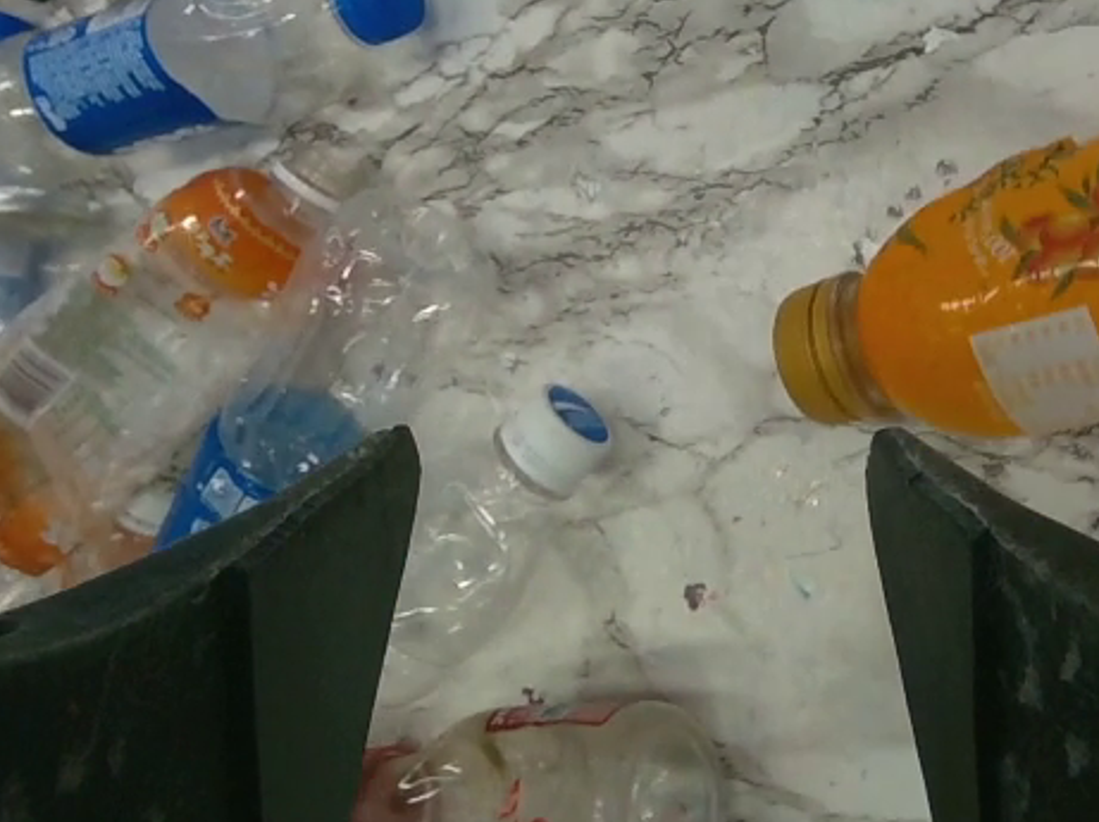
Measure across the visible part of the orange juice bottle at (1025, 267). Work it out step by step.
Physical span ≈ 6.2 cm
Edge pixels: (999, 166), (1067, 427)
Apparent span = √((1067 - 999)² + (427 - 166)²) = 270 px
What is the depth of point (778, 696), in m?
0.291
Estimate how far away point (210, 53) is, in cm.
34.4
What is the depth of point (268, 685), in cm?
9.5
